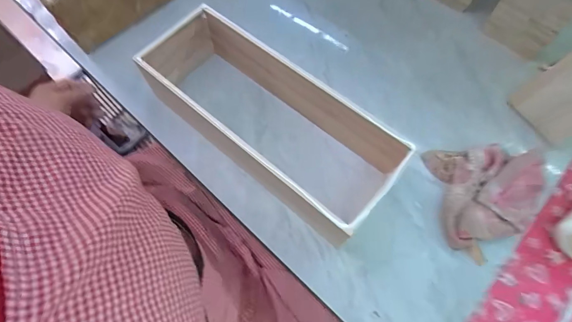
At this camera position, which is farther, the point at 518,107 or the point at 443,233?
the point at 518,107

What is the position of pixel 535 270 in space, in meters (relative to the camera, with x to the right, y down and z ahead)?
(0.299, 0.131, 0.409)

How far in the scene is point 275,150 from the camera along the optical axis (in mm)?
455

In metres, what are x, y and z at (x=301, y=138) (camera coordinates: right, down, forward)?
(0.021, -0.031, 0.461)

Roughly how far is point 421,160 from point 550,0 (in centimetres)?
27.4

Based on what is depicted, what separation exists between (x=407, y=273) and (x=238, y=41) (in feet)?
1.185

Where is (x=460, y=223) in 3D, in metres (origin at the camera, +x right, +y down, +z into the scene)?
(0.208, 0.075, 0.403)

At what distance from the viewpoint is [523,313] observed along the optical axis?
38.9 cm

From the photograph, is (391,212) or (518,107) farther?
(518,107)

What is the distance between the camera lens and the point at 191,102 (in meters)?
0.377

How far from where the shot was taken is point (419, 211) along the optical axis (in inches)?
16.64

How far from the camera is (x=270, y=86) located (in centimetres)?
48.1

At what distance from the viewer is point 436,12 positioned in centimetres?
52.1

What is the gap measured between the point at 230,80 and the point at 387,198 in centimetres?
28.2

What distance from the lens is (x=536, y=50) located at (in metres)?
0.491

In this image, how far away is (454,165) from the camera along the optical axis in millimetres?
430

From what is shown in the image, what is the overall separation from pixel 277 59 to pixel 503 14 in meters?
0.356

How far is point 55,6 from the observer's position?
0.437 meters

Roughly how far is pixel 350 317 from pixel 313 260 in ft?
0.240

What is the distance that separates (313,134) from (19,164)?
33.8 centimetres

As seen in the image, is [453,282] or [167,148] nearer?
[453,282]
